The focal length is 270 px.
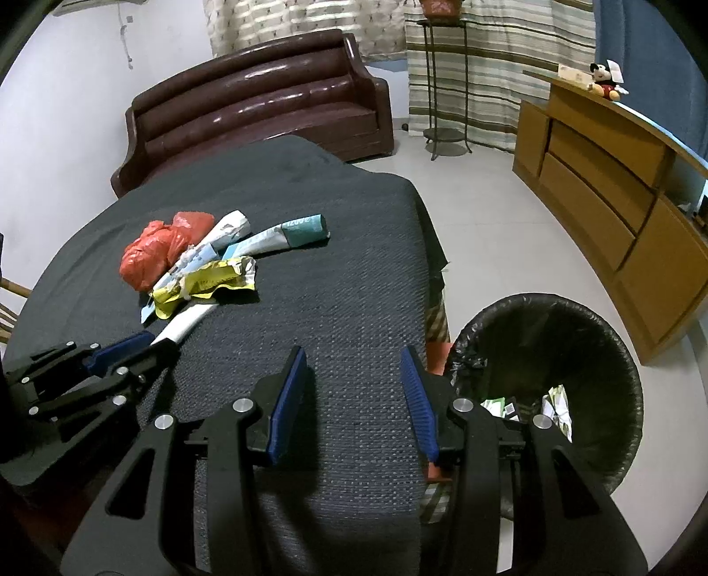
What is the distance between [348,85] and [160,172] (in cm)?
143.7

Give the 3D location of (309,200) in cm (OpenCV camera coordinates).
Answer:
(-4.2, -8.0, 23.9)

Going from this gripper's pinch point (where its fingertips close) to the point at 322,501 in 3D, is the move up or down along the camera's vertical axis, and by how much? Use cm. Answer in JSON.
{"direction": "down", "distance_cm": 5.0}

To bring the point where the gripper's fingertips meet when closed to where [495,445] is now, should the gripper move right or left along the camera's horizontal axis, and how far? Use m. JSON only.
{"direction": "right", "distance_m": 0.036}

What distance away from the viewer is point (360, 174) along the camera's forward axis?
0.271 metres

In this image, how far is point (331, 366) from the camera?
0.128 m

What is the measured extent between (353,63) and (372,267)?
6.732ft

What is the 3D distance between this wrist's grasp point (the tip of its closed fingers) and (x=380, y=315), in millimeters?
29

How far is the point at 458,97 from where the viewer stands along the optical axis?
142.1 centimetres

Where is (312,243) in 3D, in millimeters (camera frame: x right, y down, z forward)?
(-31, -31, 193)

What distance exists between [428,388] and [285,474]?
0.071 meters

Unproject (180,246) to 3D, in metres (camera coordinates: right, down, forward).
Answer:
(-0.139, -0.033, 0.184)

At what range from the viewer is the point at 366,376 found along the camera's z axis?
0.122 m

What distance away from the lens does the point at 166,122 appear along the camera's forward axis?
140.2 cm

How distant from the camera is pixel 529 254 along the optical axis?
36.91 inches

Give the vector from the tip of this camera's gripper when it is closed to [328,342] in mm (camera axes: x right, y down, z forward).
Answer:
(-15, -8, 8)

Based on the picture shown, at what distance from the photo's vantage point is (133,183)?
4.183 ft

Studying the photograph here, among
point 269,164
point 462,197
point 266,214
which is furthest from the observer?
point 462,197

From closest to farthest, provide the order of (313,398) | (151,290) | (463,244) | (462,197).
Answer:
(313,398) → (151,290) → (463,244) → (462,197)

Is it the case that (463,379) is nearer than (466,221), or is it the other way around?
(463,379)

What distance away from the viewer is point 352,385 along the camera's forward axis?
12.0cm

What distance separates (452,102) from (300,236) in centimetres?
191.2

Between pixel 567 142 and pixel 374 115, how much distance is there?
1.098 metres

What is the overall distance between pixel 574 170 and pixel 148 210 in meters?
1.404

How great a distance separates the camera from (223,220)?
0.206 m

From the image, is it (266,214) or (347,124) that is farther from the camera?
(347,124)

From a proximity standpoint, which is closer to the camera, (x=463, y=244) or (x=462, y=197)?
(x=463, y=244)
